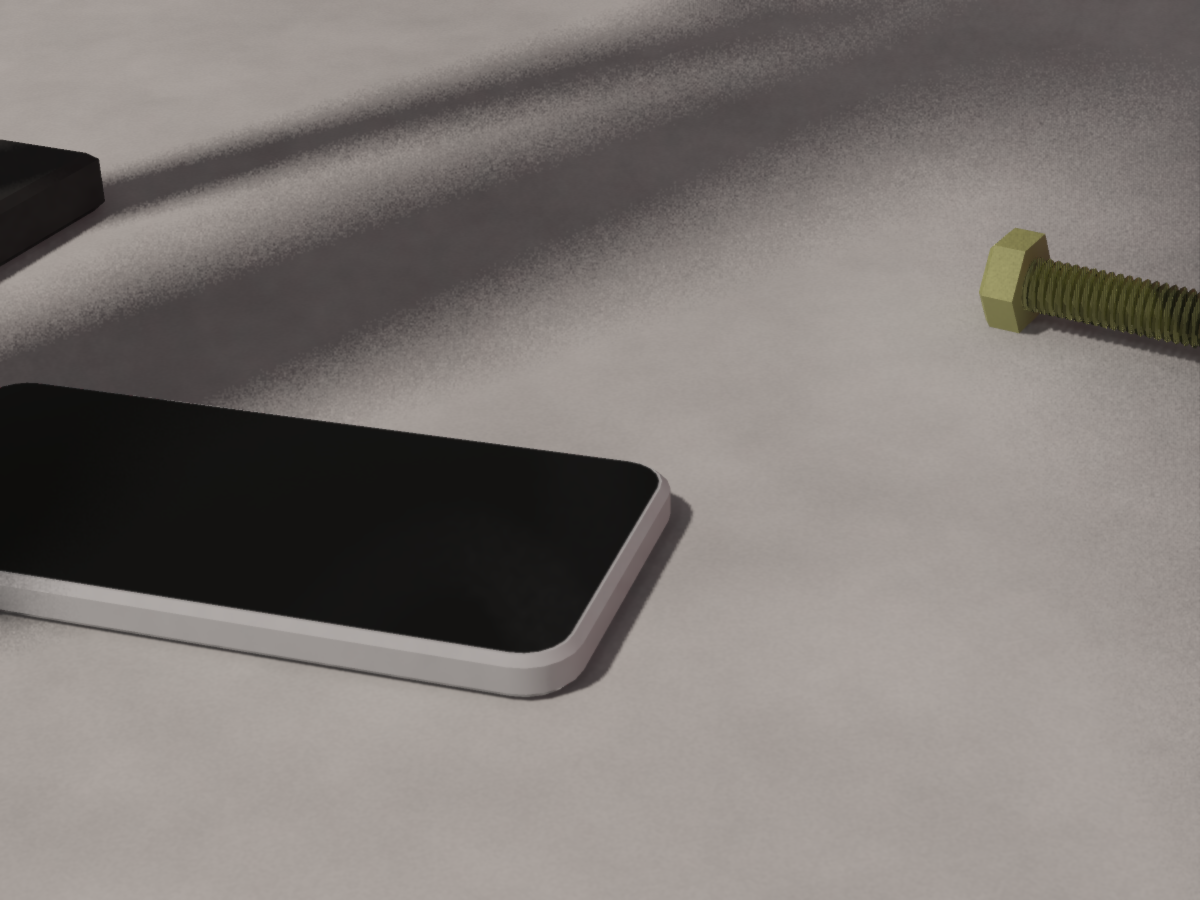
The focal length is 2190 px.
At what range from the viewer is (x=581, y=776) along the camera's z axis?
0.329 metres

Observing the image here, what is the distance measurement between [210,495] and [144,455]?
21 millimetres

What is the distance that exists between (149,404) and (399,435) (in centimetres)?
5.2

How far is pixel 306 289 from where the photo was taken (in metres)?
0.489

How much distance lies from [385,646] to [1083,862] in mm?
114

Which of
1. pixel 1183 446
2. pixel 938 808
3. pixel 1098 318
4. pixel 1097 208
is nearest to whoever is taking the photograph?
pixel 938 808

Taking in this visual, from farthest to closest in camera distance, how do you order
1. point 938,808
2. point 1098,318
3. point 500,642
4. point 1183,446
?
point 1098,318, point 1183,446, point 500,642, point 938,808

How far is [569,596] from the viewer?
35.8cm

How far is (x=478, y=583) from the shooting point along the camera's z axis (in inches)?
14.28

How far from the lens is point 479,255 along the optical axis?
503 millimetres

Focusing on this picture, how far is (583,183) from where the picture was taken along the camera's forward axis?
54.1 centimetres

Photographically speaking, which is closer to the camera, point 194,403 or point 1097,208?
point 194,403

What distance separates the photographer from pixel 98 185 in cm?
53.0

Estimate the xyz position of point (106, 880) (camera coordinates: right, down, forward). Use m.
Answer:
(-0.070, 0.061, 0.311)

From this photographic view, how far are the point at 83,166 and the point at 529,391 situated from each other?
0.147 m

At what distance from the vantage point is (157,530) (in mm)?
380

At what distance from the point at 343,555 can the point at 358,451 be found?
0.037 metres

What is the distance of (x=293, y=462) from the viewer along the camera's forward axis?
0.401m

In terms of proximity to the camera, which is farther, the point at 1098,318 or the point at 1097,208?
the point at 1097,208

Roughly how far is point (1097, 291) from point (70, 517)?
0.689ft

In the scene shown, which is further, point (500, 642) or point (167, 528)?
point (167, 528)

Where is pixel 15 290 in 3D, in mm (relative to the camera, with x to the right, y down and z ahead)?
(-132, -36, 492)

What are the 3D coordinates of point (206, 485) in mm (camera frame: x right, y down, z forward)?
(-71, 6, 394)
